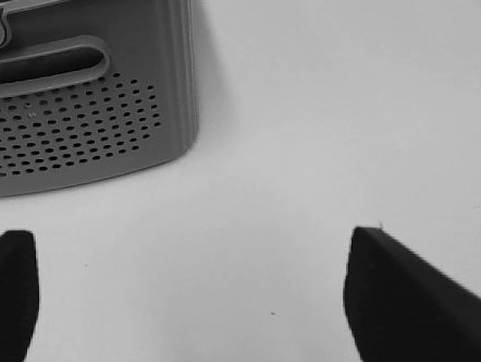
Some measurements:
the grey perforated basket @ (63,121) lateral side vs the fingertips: Left
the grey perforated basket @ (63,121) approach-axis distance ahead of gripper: 249 mm
